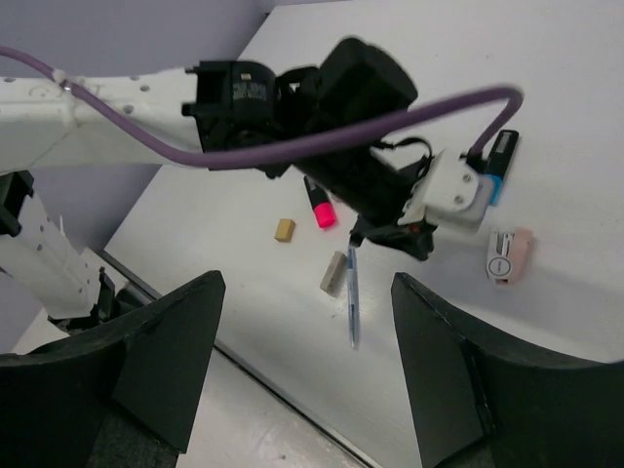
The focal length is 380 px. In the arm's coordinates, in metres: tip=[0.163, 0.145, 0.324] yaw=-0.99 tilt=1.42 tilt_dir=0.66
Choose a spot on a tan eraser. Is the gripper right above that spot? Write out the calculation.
Tan eraser: at (338, 260)
Spot straight below the gripper: (455, 388)
Gap right in the picture ≈ -0.117 m
Gap up in the picture ≈ 0.161 m
Picture right, in the arm's axes = (cos(yaw), sin(yaw)) = (cos(-0.99), sin(-0.99)) = (0.549, -0.836)
Picture up, in the arm's axes = (-sin(yaw), cos(yaw)) = (0.836, 0.549)
Move = gap right × picture right + gap up × picture up = -0.117 × (0.549, -0.836) + 0.161 × (0.836, 0.549) = (0.070, 0.186) m
New position = tip + move = (0.163, 0.145) + (0.070, 0.186) = (0.233, 0.331) m
Length of the move = √(0.070² + 0.186²) = 0.199 m
Lined up (within 0.02 m)? 0.199 ≥ 0.02, so no
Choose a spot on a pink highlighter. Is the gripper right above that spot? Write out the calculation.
Pink highlighter: at (319, 200)
Spot straight below the gripper: (455, 388)
Gap right in the picture ≈ -0.147 m
Gap up in the picture ≈ 0.265 m
Picture right, in the arm's axes = (cos(yaw), sin(yaw)) = (cos(-0.99), sin(-0.99)) = (0.549, -0.836)
Picture up, in the arm's axes = (-sin(yaw), cos(yaw)) = (0.836, 0.549)
Move = gap right × picture right + gap up × picture up = -0.147 × (0.549, -0.836) + 0.265 × (0.836, 0.549) = (0.141, 0.268) m
New position = tip + move = (0.163, 0.145) + (0.141, 0.268) = (0.304, 0.413) m
Length of the move = √(0.141² + 0.268²) = 0.303 m
Lined up (within 0.02 m)? 0.303 ≥ 0.02, so no
